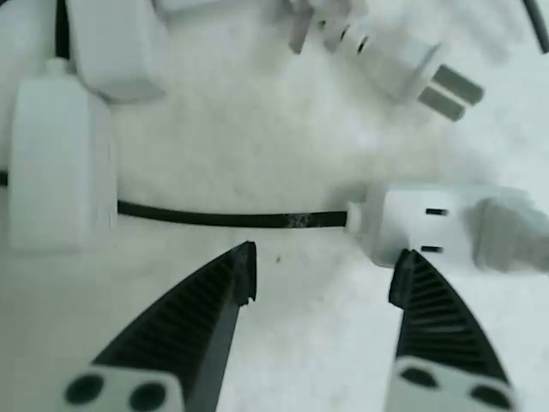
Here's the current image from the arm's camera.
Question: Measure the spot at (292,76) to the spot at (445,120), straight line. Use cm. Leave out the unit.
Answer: 5.6

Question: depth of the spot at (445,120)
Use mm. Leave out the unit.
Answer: 138

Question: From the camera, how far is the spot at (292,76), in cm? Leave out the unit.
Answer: 13.8

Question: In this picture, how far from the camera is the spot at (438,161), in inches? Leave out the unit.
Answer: 5.5

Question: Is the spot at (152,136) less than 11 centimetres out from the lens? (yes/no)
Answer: no

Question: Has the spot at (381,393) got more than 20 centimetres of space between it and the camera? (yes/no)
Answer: no

